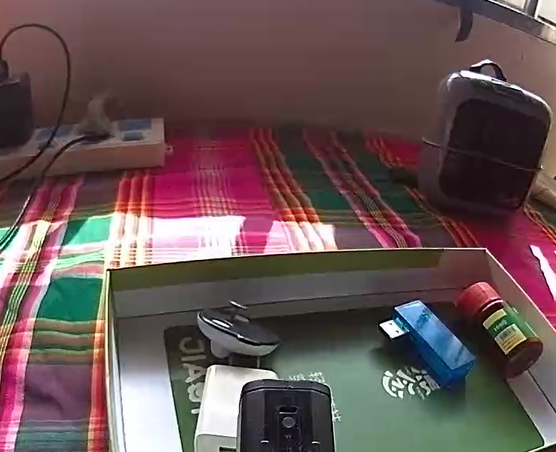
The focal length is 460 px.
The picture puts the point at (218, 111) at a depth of 54.6 centimeters.
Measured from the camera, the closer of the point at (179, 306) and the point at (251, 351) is the point at (251, 351).
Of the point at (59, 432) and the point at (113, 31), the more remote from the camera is the point at (113, 31).
